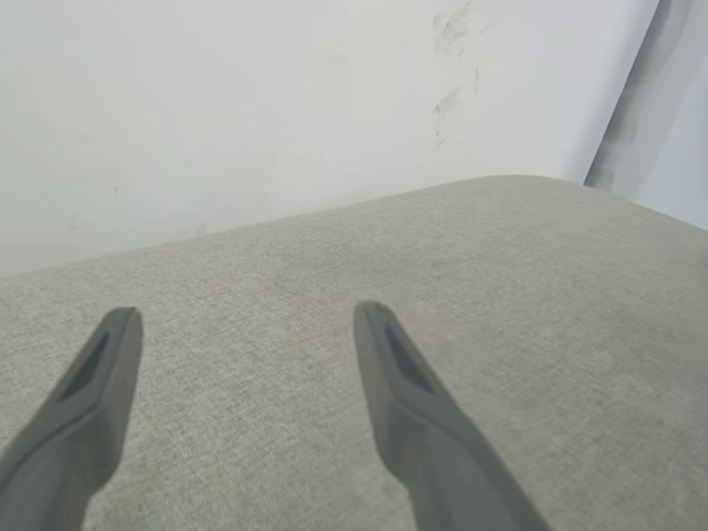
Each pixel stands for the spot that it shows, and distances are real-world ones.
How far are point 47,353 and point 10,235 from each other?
254 mm

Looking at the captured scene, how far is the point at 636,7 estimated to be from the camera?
2.920 ft

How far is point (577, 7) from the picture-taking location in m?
0.786

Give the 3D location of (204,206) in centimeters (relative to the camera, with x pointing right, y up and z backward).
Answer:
(-14.8, 5.8, -51.4)

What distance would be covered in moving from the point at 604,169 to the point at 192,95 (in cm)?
82.8

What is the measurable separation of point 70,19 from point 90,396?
0.387 metres

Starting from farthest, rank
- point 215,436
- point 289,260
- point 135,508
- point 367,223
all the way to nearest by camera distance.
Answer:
point 367,223
point 289,260
point 215,436
point 135,508

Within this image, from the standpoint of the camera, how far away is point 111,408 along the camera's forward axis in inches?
2.91

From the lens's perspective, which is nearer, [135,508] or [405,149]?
[135,508]

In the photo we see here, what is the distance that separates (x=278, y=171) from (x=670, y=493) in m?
0.449

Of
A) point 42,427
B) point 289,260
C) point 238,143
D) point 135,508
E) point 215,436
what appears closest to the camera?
point 42,427

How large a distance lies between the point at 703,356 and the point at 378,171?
44.3 cm

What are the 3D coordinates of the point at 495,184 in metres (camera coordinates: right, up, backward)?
(0.126, 0.074, -0.516)

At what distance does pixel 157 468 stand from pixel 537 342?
18.0 cm

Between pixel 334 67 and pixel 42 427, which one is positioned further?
pixel 334 67

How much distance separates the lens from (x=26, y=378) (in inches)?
7.14

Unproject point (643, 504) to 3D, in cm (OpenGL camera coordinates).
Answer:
(9.4, -7.8, -18.5)

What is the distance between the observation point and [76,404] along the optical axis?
0.070 meters

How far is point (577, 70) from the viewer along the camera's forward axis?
2.818ft

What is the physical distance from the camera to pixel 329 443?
0.592ft

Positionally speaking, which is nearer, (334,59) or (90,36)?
(90,36)

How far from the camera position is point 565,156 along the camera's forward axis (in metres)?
0.961

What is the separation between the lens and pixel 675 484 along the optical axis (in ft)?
0.646
